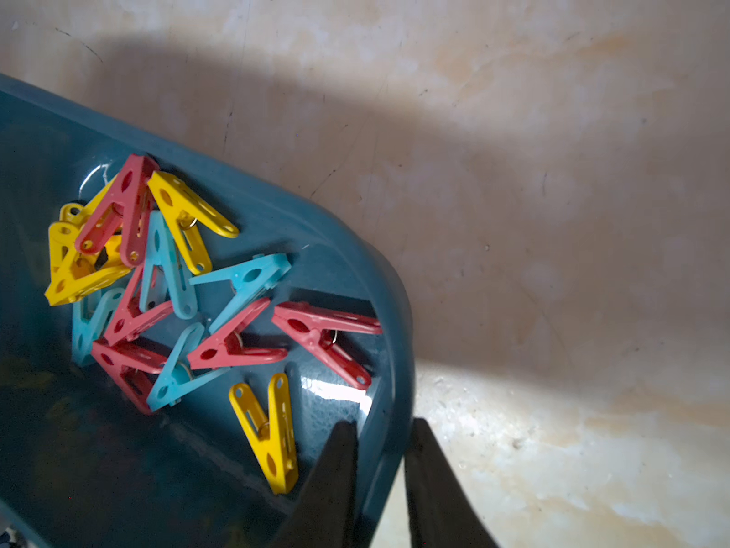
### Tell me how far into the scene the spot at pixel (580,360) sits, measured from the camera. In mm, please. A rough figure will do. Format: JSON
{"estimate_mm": 123}

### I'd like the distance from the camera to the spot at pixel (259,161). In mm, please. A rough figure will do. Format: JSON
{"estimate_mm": 164}

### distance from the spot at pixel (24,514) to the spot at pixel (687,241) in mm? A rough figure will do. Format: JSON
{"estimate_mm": 289}

